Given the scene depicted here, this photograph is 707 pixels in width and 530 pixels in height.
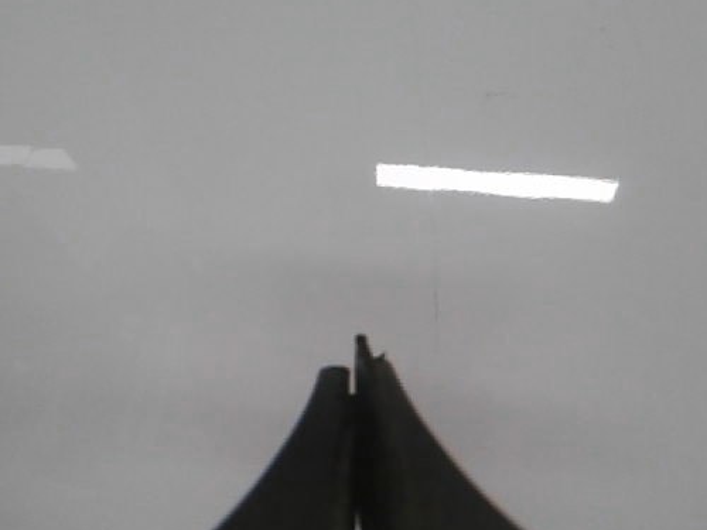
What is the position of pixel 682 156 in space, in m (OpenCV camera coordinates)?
(0.142, -0.047, 0.303)

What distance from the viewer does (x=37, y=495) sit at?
1.153 feet

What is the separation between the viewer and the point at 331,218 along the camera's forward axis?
32.3 cm

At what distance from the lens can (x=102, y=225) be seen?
0.336 meters

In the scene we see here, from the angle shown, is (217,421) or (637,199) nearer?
(637,199)

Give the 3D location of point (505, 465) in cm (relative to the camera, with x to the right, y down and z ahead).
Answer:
(6.8, 9.0, 32.2)

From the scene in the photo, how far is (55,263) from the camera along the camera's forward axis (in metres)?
0.340

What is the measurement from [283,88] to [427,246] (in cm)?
10.0

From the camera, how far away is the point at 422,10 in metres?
0.311

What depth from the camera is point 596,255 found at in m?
0.309

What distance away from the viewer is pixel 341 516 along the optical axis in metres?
0.077

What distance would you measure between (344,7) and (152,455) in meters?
0.232

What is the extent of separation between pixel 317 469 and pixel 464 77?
0.848ft

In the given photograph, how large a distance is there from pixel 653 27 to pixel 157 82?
22.6cm

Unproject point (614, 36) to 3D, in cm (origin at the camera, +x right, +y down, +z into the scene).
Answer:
(11.4, -10.0, 30.2)

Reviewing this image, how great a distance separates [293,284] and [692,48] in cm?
20.4

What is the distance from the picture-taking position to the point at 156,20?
1.071 feet

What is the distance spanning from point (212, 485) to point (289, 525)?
0.941 ft

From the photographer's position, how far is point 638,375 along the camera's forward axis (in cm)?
31.1

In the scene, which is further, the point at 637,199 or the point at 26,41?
the point at 26,41

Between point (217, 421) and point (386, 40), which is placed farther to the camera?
point (217, 421)
